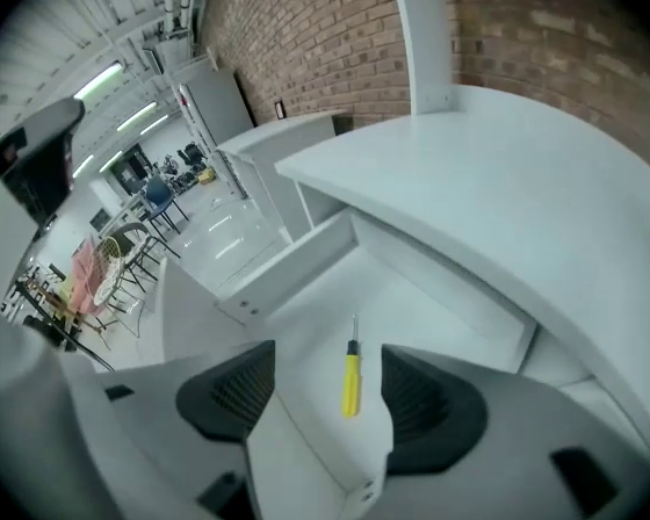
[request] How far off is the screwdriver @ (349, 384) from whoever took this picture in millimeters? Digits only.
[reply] 191
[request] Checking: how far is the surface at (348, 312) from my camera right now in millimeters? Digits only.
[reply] 271
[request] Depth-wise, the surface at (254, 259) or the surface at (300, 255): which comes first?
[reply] surface at (300, 255)
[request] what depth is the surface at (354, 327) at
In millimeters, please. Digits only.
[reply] 253
